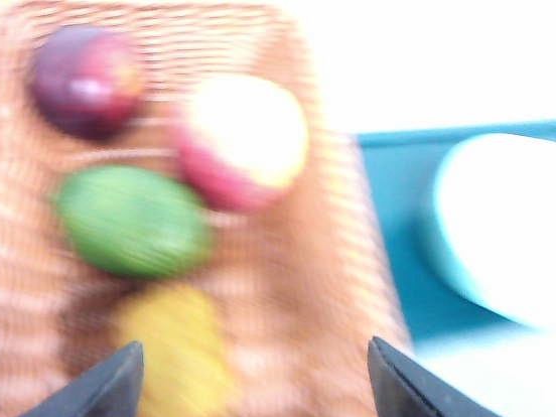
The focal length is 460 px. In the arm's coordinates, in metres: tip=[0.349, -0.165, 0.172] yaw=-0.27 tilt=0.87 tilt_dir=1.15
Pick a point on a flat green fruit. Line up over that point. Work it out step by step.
Flat green fruit: at (134, 221)
Spot straight below the gripper: (222, 409)
Error right in the picture ≈ -0.048 m
Error up in the picture ≈ 0.084 m
Picture right, in the arm's axes = (cos(yaw), sin(yaw)) = (cos(-0.27), sin(-0.27)) = (0.964, -0.267)
Picture up, in the arm's axes = (-sin(yaw), cos(yaw)) = (0.267, 0.964)
Move = error right × picture right + error up × picture up = -0.048 × (0.964, -0.267) + 0.084 × (0.267, 0.964) = (-0.024, 0.094) m
New position = tip + move = (0.349, -0.165) + (-0.024, 0.094) = (0.325, -0.071) m
Distance to move = √((-0.024)² + 0.094²) = 0.097 m
Lined up before moving (within 0.02 m)? 0.097 ≥ 0.02, so no
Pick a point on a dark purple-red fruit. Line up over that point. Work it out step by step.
Dark purple-red fruit: at (84, 82)
Spot straight below the gripper: (222, 409)
Error right in the picture ≈ -0.081 m
Error up in the picture ≈ 0.157 m
Picture right, in the arm's axes = (cos(yaw), sin(yaw)) = (cos(-0.27), sin(-0.27)) = (0.964, -0.267)
Picture up, in the arm's axes = (-sin(yaw), cos(yaw)) = (0.267, 0.964)
Move = error right × picture right + error up × picture up = -0.081 × (0.964, -0.267) + 0.157 × (0.267, 0.964) = (-0.036, 0.173) m
New position = tip + move = (0.349, -0.165) + (-0.036, 0.173) = (0.313, 0.008) m
Distance to move = √((-0.036)² + 0.173²) = 0.177 m
Lined up before moving (within 0.02 m)? 0.177 ≥ 0.02, so no
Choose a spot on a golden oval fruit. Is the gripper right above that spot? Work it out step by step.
Golden oval fruit: at (174, 367)
Spot straight below the gripper: (222, 409)
Error right in the picture ≈ -0.023 m
Error up in the picture ≈ 0.017 m
Picture right, in the arm's axes = (cos(yaw), sin(yaw)) = (cos(-0.27), sin(-0.27)) = (0.964, -0.267)
Picture up, in the arm's axes = (-sin(yaw), cos(yaw)) = (0.267, 0.964)
Move = error right × picture right + error up × picture up = -0.023 × (0.964, -0.267) + 0.017 × (0.267, 0.964) = (-0.018, 0.023) m
New position = tip + move = (0.349, -0.165) + (-0.018, 0.023) = (0.331, -0.142) m
Distance to move = √((-0.018)² + 0.023²) = 0.029 m
Lined up (within 0.02 m)? 0.029 ≥ 0.02, so no
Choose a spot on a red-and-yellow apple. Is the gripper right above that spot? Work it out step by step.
Red-and-yellow apple: at (245, 140)
Spot straight below the gripper: (222, 409)
Error right in the picture ≈ 0.004 m
Error up in the picture ≈ 0.126 m
Picture right, in the arm's axes = (cos(yaw), sin(yaw)) = (cos(-0.27), sin(-0.27)) = (0.964, -0.267)
Picture up, in the arm's axes = (-sin(yaw), cos(yaw)) = (0.267, 0.964)
Move = error right × picture right + error up × picture up = 0.004 × (0.964, -0.267) + 0.126 × (0.267, 0.964) = (0.037, 0.120) m
New position = tip + move = (0.349, -0.165) + (0.037, 0.120) = (0.386, -0.045) m
Distance to move = √(0.037² + 0.120²) = 0.126 m
Lined up (within 0.02 m)? 0.126 ≥ 0.02, so no
